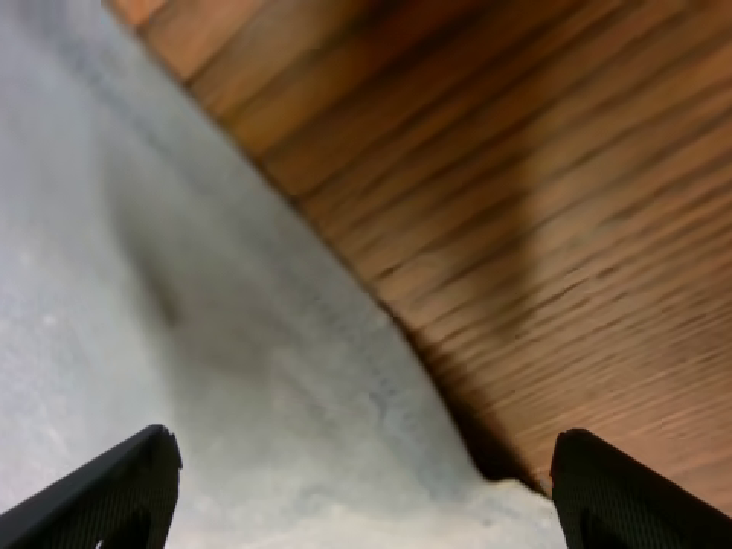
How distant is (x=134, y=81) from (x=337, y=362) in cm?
7.1

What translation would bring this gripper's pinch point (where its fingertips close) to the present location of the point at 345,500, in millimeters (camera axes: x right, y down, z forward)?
(-6, 35, 57)

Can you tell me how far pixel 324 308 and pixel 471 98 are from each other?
0.053 m

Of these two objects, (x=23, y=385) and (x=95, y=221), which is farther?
(x=23, y=385)

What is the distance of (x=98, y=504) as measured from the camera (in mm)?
68

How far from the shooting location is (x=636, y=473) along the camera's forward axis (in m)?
0.072

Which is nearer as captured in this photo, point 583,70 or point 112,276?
point 583,70

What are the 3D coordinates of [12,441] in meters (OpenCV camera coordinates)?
(-0.101, 0.048, 0.140)

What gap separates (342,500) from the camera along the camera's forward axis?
15.2 cm

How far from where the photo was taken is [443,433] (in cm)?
13.2

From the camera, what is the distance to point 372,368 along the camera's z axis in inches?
4.66

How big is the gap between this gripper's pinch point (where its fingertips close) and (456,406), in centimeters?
3.8

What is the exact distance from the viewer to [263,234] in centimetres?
9.8

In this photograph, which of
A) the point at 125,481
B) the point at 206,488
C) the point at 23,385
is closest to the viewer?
the point at 125,481

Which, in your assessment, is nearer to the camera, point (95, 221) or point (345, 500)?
point (95, 221)

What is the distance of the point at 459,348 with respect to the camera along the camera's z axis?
11.4 cm

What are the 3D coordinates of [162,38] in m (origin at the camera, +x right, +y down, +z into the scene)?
(-0.032, -0.037, 0.077)

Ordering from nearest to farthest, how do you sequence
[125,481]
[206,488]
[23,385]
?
[125,481] < [23,385] < [206,488]

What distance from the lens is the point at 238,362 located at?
118 millimetres

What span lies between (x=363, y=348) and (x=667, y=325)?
2.64 inches

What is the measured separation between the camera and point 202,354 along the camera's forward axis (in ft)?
0.385

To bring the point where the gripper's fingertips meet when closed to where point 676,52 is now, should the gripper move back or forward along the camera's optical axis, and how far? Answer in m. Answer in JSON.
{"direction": "back", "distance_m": 0.019}

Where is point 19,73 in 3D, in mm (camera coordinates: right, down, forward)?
(-58, -33, 81)

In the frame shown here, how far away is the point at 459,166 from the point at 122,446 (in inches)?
2.94

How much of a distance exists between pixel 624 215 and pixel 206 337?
0.092m

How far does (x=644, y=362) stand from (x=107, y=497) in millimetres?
111

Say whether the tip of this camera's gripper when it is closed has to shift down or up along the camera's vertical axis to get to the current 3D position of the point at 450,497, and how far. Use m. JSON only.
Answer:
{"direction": "down", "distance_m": 0.033}
